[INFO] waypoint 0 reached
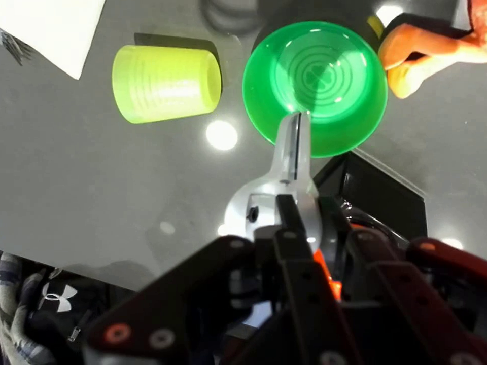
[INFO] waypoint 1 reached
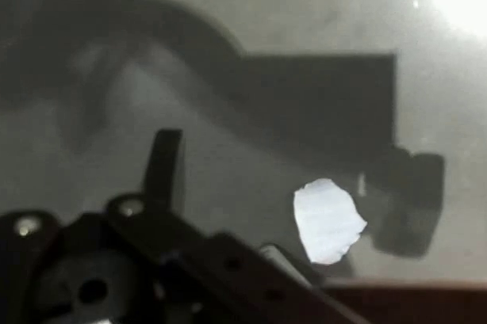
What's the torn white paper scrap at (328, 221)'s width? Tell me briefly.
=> About 3.4 cm across.
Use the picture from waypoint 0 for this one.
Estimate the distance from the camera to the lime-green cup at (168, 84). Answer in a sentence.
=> It's 33.1 cm away.
